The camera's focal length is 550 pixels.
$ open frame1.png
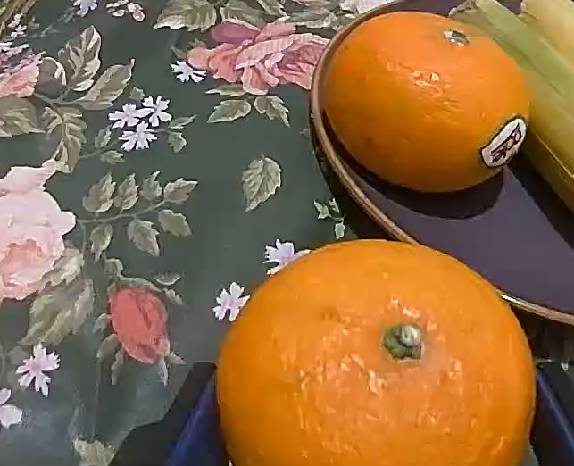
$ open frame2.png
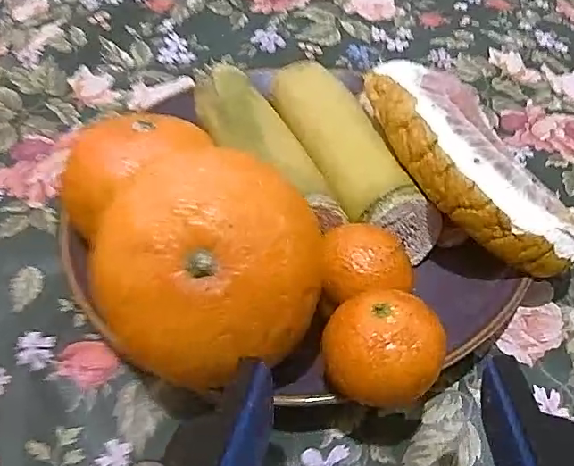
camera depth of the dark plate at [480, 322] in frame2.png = 17.1 cm.
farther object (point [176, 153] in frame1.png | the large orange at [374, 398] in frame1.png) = Point [176, 153] in frame1.png.
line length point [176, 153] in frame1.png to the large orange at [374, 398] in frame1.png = 11.3 cm.
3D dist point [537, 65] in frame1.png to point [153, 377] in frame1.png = 15.4 cm.
